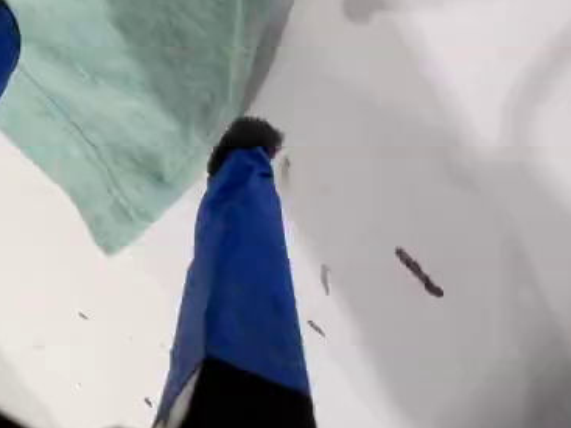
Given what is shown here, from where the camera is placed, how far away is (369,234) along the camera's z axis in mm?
176

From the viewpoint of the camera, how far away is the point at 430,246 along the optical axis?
0.17 meters

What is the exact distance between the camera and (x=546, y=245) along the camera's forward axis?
0.16 metres

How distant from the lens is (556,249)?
0.16 m

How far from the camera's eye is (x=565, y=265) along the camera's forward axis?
0.16m

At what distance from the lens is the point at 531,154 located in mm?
152

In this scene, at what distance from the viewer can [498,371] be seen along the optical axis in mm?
182

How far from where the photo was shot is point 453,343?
0.18 m

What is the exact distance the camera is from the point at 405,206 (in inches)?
6.66

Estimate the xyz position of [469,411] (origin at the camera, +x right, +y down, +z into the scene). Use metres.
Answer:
(0.044, 0.048, 0.192)
